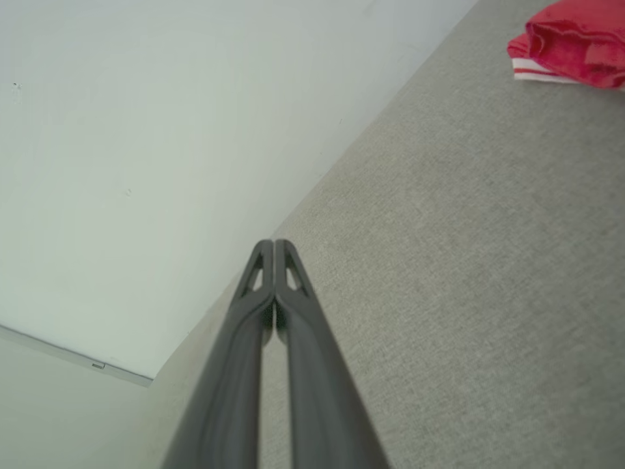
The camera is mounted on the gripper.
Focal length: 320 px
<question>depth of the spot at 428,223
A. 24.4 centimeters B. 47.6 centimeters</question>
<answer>A. 24.4 centimeters</answer>
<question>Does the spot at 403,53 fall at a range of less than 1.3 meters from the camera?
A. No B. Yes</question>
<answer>B. Yes</answer>
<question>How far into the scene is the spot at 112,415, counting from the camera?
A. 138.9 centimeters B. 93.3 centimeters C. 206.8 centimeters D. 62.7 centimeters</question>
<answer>B. 93.3 centimeters</answer>
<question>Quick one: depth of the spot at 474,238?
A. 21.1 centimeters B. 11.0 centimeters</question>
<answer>A. 21.1 centimeters</answer>
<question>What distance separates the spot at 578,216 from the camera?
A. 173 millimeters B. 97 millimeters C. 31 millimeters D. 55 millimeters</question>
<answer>A. 173 millimeters</answer>
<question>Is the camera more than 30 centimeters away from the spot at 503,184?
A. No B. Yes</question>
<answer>A. No</answer>
